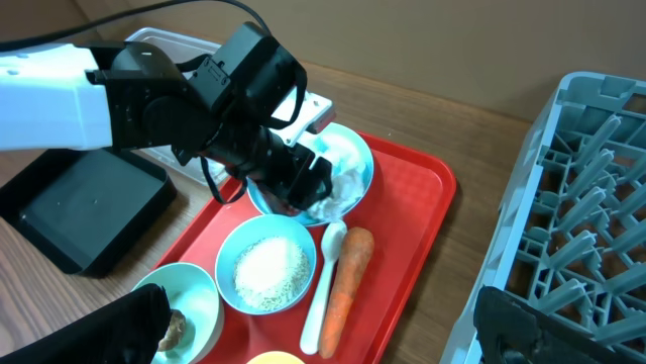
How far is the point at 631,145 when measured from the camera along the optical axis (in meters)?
0.416

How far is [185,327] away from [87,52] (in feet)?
0.992

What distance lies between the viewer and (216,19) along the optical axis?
0.703 meters

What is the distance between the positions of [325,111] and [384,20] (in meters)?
0.210

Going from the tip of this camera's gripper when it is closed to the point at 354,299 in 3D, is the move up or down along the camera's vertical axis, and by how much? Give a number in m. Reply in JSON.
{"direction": "down", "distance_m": 0.102}

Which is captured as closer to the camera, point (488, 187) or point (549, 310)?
point (549, 310)

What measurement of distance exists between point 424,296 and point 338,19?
0.432m

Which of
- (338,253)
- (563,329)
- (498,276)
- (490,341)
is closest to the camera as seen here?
(563,329)

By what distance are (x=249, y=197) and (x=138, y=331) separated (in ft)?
1.261

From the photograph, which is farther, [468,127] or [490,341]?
[468,127]

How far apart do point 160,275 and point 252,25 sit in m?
0.300

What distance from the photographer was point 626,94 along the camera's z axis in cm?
37.8

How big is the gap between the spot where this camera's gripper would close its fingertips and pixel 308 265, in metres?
0.307

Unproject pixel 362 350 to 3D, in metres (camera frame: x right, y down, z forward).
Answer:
(0.046, 0.181, 0.349)

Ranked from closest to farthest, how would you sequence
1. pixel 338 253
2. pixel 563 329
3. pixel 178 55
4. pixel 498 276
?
pixel 563 329 < pixel 498 276 < pixel 338 253 < pixel 178 55

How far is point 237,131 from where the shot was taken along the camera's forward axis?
0.294 m

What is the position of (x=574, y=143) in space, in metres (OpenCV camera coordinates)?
(0.346, -0.052, 0.439)

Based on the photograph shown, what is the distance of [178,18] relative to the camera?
0.780 metres

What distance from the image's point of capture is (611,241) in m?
0.357

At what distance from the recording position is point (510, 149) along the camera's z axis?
18.21 inches

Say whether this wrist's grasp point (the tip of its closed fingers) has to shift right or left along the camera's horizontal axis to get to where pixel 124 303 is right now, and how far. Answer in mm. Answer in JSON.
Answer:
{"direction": "left", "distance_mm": 46}

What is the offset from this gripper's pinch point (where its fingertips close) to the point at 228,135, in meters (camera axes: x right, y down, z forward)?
(-0.079, -0.074, 0.190)

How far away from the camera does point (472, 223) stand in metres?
0.410

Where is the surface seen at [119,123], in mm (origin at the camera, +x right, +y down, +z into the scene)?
(-135, -39, 220)

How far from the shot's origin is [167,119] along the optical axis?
236mm

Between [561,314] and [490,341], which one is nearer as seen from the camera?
[490,341]

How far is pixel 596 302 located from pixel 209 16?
80.4cm
